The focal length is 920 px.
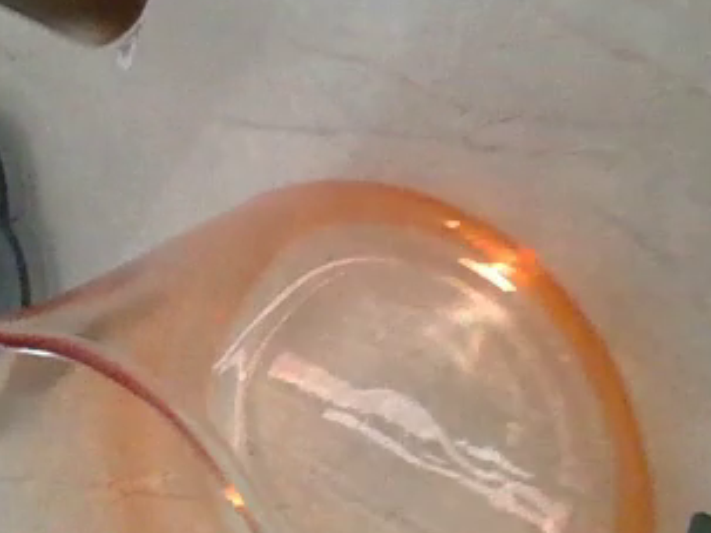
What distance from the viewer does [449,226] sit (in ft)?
0.56

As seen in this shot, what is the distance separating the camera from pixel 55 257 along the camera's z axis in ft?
0.72

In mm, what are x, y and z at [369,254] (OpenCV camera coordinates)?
(2, -2, 179)

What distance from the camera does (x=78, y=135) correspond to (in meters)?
0.21

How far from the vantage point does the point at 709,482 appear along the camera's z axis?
15.4 centimetres

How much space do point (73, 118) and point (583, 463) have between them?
5.30 inches

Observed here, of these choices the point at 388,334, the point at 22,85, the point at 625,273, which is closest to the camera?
the point at 625,273

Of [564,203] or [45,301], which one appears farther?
[45,301]

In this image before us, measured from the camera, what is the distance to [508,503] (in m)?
0.17

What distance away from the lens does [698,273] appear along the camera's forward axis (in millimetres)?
151

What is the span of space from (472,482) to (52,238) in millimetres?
115

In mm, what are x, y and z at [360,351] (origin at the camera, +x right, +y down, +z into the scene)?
(1, 16, 181)

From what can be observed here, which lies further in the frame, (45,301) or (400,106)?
(45,301)

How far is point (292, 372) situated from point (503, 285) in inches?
1.89

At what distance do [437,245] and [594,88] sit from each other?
0.128 ft

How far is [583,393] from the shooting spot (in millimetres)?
162

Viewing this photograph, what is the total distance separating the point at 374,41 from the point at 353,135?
18 mm

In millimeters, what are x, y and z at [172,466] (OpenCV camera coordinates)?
(-39, 43, 197)

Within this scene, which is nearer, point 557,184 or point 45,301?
point 557,184

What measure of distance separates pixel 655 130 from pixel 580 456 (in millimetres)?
56

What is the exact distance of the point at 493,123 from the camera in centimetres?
16.4

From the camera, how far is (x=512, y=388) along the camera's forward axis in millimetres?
168

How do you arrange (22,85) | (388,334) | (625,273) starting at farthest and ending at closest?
(22,85) → (388,334) → (625,273)
